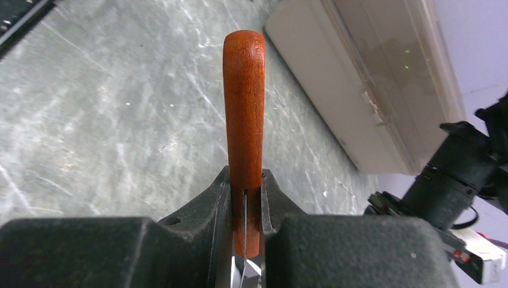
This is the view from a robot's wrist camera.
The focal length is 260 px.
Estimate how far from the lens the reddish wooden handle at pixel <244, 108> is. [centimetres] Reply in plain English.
The reddish wooden handle at pixel <244, 108> sits 9.5 centimetres from the camera.
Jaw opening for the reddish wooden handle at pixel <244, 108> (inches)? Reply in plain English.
In reality, the reddish wooden handle at pixel <244, 108> is 0.6 inches wide.
